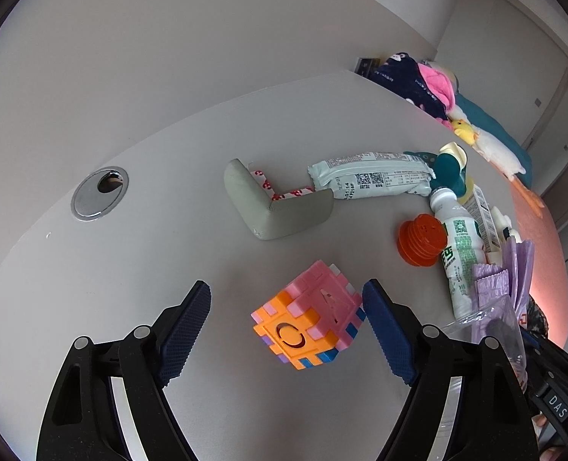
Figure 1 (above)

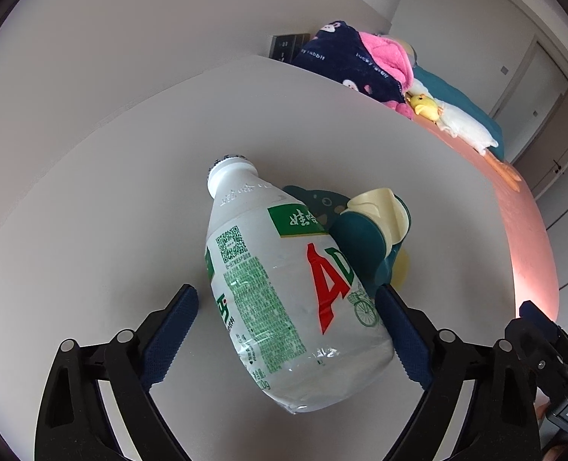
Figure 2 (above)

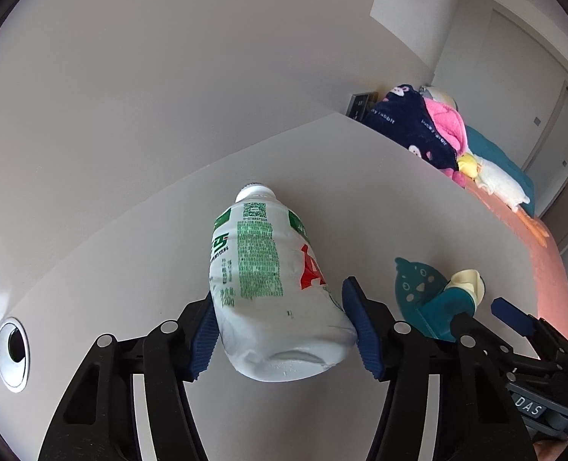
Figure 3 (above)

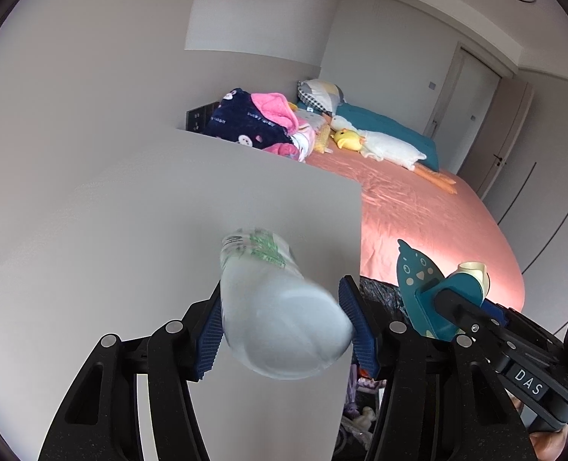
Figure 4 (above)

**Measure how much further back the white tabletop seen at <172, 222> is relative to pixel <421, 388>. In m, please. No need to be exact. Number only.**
0.25

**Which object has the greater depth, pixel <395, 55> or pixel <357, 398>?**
pixel <395, 55>

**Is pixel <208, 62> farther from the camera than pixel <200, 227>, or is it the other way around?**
pixel <208, 62>

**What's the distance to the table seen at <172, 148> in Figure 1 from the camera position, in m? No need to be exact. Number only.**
0.21

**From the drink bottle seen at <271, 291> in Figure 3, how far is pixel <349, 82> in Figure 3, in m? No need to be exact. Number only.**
0.44

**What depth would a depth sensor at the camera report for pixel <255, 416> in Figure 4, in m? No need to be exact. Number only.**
0.15

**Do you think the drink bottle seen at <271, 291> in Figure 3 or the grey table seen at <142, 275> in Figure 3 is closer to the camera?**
drink bottle

